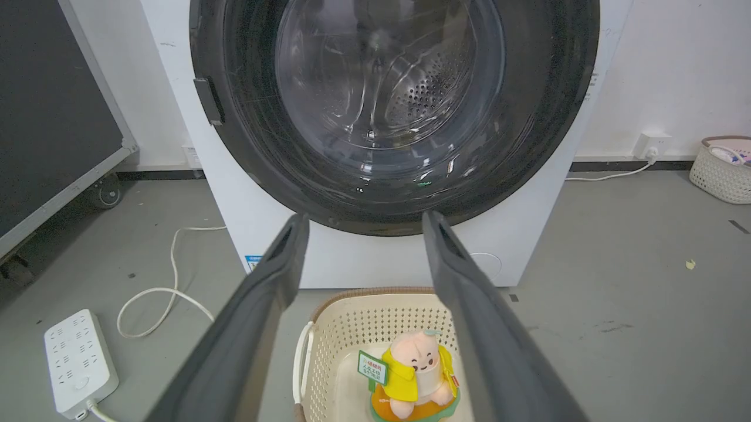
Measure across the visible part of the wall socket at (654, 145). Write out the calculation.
True size: about 12.3 cm
Edges: (635, 145), (669, 145)
Size in the image = 669 - 635 = 34 px
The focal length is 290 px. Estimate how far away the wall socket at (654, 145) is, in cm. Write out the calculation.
Depth = focal length * true size / size in the image = 290 * 12.3 / 34 = 104.9 cm
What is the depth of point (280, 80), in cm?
40.4
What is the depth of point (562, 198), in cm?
95.5
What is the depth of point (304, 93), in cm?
42.3
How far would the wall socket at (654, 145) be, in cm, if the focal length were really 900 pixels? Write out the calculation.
Depth = focal length * true size / size in the image = 900 * 12.3 / 34 = 325.6 cm
